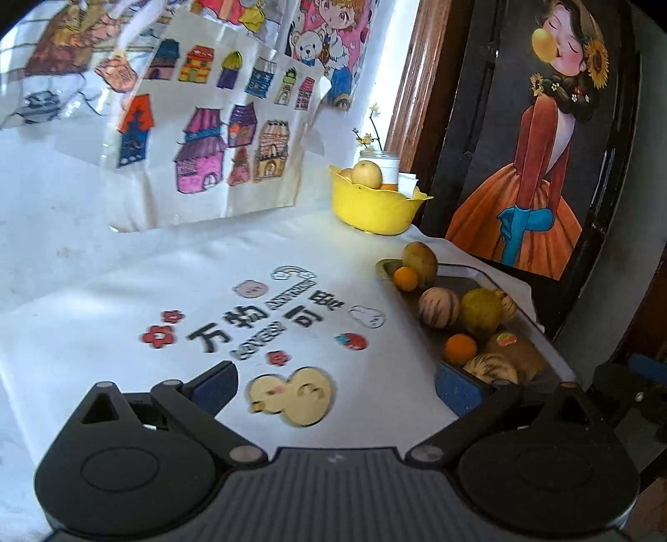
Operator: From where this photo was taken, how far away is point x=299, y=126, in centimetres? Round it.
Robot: It's 48 cm away.
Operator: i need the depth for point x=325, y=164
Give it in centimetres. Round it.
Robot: I'd estimate 61 cm.
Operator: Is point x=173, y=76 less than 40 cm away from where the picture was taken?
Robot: Yes.
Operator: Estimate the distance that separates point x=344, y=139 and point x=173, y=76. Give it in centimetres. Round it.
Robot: About 44 cm.
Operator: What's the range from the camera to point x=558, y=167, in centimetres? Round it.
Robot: The depth is 82 cm.
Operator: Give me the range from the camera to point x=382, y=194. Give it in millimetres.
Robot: Estimated at 523 mm.
